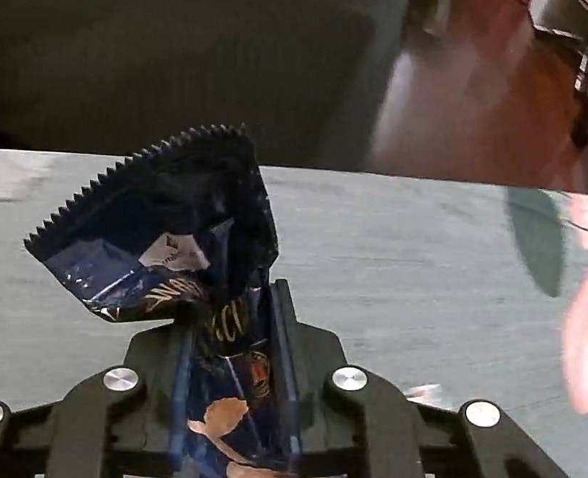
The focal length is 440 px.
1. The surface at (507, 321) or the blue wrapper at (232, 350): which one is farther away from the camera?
The surface at (507, 321) is deeper.
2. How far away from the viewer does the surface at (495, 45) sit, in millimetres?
Close to 1480 millimetres.
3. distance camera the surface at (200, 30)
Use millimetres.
Around 370 millimetres.
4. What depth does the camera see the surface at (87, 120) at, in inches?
Roughly 19.5 inches from the viewpoint.
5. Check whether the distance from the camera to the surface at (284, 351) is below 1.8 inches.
No.
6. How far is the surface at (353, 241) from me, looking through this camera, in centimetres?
20.9 centimetres from the camera.
